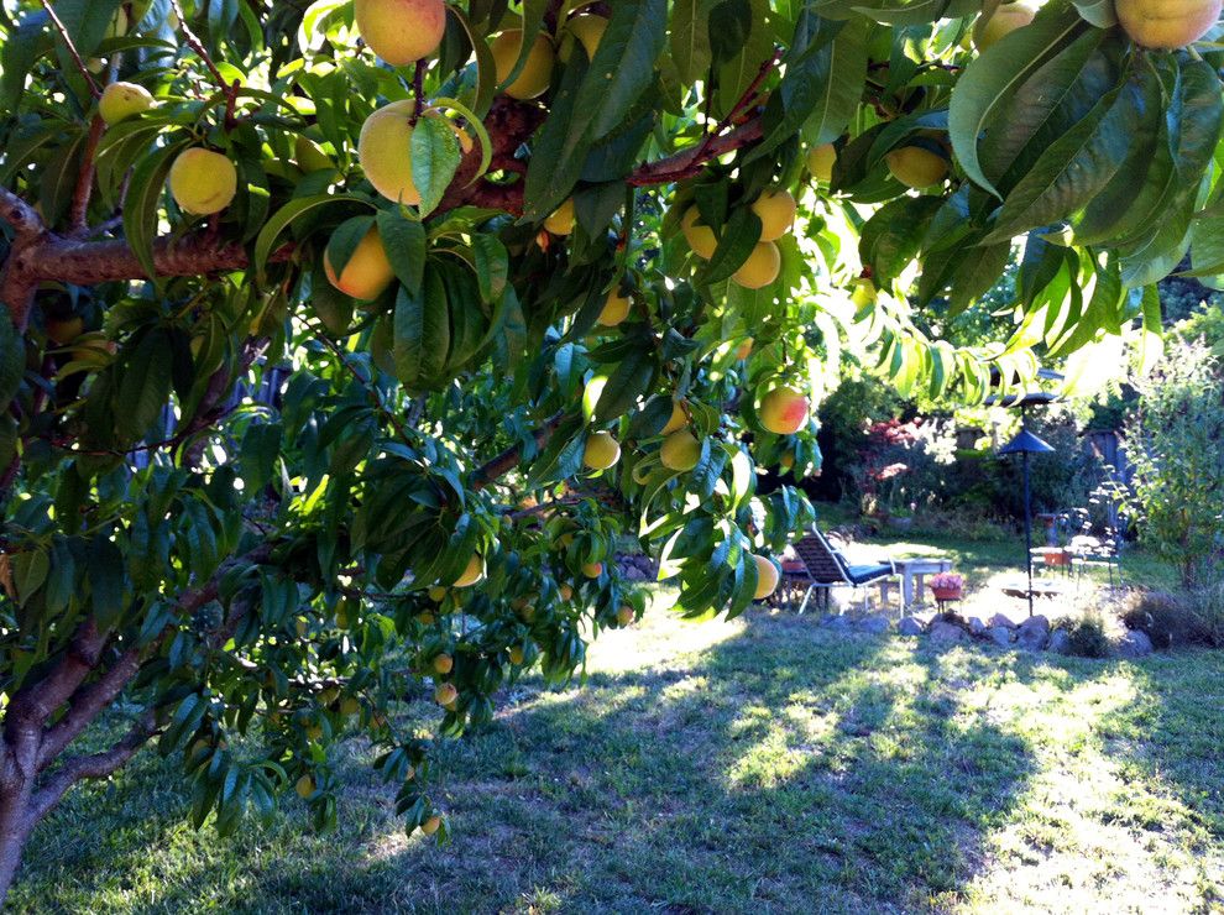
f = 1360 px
Depth of the ripe peach at column 390, row 151 from the viewer?
Answer:
86.9 centimeters.
The surface at column 788, row 414 or the green leaf at column 1133, row 166: which one is nearer the camera?
Answer:
The green leaf at column 1133, row 166.
From where this photo was taken, how far away is the surface at column 607, row 193?
Answer:
88.2 centimeters.
Guess how far the surface at column 611, row 166 is from the lens.
Answer:
87.8 centimeters.
